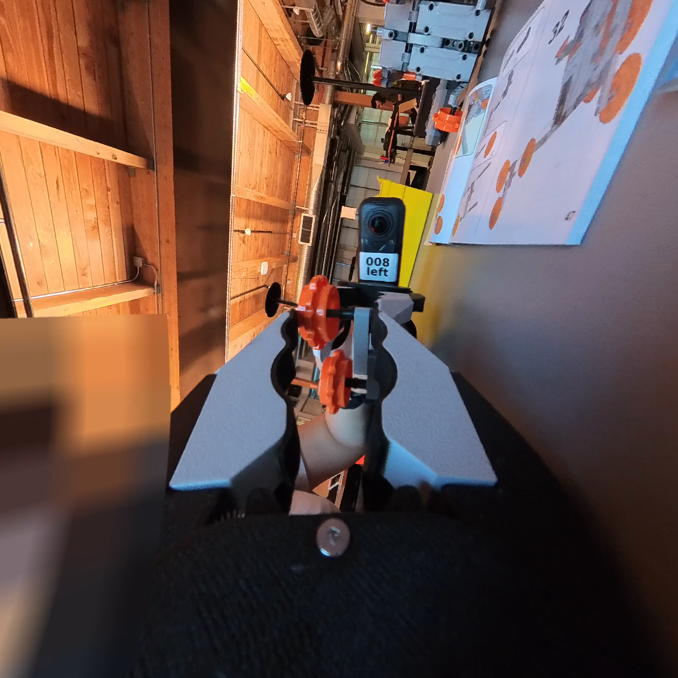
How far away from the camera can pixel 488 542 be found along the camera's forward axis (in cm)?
4.9

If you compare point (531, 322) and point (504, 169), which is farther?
point (504, 169)

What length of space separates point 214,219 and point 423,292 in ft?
12.62

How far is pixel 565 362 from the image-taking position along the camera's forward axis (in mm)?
79

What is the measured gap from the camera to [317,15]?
175.84 inches

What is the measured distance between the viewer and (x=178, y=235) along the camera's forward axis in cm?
302.6

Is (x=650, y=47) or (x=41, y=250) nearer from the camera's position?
(x=650, y=47)

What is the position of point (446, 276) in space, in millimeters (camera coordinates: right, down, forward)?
(95, -55, 252)

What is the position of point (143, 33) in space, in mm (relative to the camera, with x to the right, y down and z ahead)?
(-1666, -2607, 2429)

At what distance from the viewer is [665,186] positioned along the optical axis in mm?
61

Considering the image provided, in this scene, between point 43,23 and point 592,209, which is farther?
point 43,23

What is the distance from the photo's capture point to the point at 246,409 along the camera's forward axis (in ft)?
0.27

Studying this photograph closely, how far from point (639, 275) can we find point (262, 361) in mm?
102

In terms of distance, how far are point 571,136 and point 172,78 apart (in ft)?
11.90

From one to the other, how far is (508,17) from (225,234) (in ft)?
13.56

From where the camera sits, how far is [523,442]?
0.07 meters

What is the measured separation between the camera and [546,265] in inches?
3.91

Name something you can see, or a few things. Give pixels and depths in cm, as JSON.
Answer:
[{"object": "bare forearm", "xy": [341, 447], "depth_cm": 41.0}, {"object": "wooden plank wall", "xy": [78, 205], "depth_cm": 245.8}, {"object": "grey block model", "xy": [436, 47], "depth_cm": 31.4}, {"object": "printed instruction sheet", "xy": [532, 147], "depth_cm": 13.0}]
